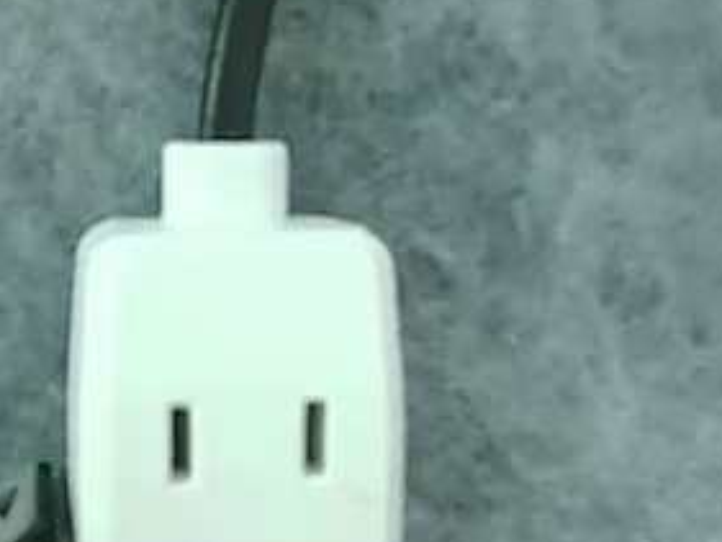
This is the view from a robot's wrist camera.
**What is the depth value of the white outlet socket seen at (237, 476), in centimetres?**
I'd estimate 9.9 centimetres.

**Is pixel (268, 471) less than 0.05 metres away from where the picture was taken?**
no

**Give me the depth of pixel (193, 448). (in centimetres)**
Maybe 9.8 centimetres.

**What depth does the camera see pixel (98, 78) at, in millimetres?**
About 107 millimetres from the camera.

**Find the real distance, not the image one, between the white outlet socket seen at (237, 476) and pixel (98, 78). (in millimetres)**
Around 39 millimetres, point to point.

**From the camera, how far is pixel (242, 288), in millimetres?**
Close to 98 millimetres.

